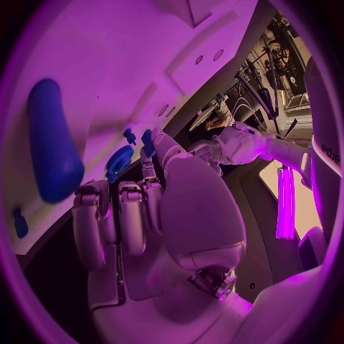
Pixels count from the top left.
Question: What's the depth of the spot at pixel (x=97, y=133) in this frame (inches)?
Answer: 3.2 inches

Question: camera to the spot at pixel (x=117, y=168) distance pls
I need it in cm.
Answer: 16.8 centimeters

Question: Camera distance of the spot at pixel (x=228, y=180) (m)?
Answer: 2.621 meters

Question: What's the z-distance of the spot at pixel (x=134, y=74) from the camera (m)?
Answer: 0.063 meters

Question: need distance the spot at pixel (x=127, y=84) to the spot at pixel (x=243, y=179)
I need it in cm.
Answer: 283.4 centimeters

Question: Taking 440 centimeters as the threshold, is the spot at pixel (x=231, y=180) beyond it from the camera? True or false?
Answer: False

